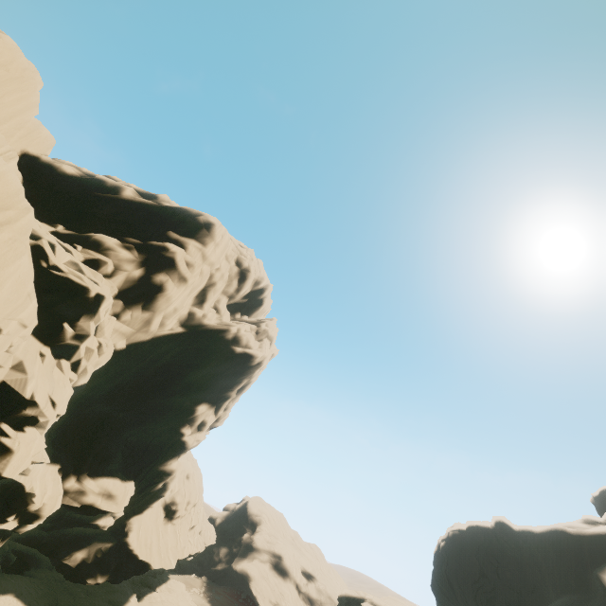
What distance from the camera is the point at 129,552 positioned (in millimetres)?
32188

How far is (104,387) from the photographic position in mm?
27594

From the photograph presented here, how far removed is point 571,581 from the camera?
31.8 metres

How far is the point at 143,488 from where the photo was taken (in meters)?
34.4

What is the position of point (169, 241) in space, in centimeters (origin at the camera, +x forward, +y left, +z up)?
(2650, 1164, 534)

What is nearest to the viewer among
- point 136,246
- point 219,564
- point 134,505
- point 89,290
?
point 89,290

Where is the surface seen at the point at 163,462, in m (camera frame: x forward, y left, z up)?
(34.47, 15.89, -18.15)

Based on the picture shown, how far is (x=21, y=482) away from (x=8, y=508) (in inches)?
68.9

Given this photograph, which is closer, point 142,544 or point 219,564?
point 142,544

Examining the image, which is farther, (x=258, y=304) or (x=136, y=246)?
(x=258, y=304)

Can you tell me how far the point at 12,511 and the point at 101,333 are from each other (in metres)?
12.9

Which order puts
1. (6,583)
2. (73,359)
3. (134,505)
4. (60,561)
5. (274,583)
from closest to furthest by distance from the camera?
(73,359), (6,583), (60,561), (134,505), (274,583)

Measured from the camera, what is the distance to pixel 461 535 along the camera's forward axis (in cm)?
4416

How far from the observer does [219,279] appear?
32.0 meters

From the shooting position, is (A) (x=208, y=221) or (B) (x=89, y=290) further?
(A) (x=208, y=221)

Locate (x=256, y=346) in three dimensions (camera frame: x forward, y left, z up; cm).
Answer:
(3562, 551, -507)

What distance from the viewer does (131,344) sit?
2572cm

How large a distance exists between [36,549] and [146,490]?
14128 mm

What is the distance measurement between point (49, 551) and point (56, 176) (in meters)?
36.4

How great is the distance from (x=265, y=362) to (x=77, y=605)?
29.5 metres

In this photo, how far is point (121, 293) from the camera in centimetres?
2244

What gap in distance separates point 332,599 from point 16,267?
102871mm

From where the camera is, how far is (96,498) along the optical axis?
27359 mm
